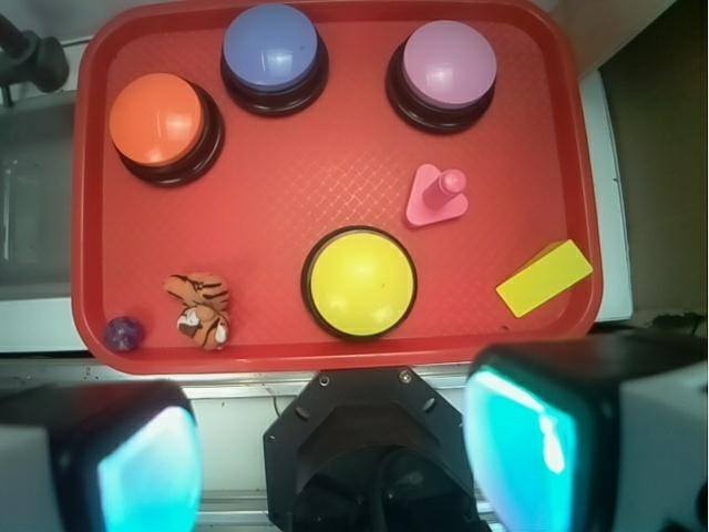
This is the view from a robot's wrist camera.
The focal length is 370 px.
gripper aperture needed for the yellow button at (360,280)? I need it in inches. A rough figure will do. 3 inches, roughly.
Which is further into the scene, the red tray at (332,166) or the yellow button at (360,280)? My answer is the red tray.
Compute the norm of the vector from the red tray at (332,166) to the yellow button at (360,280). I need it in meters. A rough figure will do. I'd say 0.10 meters.
